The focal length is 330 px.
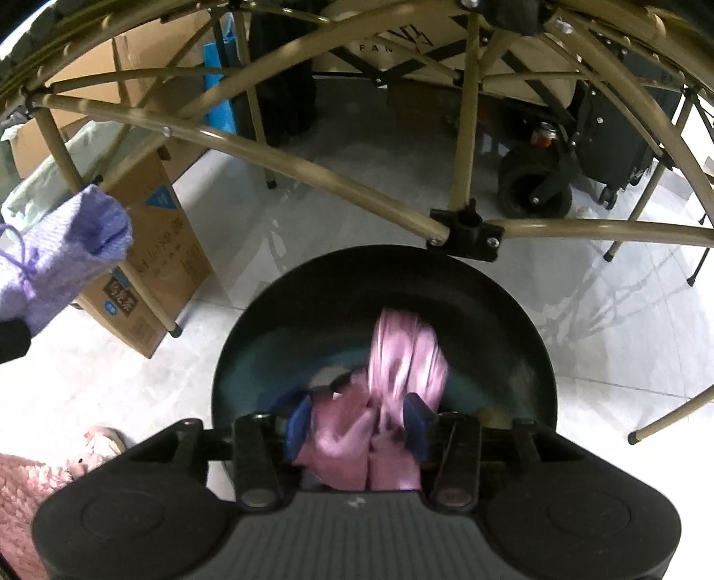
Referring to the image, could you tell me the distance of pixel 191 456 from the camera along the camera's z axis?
6.8 cm

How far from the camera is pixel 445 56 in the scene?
44.9cm

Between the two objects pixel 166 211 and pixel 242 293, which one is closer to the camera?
pixel 166 211

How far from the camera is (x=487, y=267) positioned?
23.56 inches

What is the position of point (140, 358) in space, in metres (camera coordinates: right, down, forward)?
(-0.399, 0.066, 0.509)

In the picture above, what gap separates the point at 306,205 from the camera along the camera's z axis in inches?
27.67

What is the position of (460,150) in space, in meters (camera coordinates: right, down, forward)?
(0.078, -0.132, 0.222)

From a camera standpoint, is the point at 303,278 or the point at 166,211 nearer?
the point at 303,278

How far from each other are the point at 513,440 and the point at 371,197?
160 mm

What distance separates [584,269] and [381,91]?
1.021 metres

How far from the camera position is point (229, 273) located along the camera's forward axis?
604 mm

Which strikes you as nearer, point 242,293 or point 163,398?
point 163,398

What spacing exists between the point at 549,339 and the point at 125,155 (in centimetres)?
71.6

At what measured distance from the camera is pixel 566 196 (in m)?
0.550

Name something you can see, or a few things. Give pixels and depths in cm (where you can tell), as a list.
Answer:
- pouch [67,254]
- crumpled pink wrapper [401,357]: 14.7 cm
- round black bin [312,285]: 24.2 cm
- pink slipper [103,441]: 35.8 cm

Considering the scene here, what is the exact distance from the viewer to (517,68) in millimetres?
423

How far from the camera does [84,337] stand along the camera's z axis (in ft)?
1.749

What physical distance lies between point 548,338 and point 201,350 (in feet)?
1.961
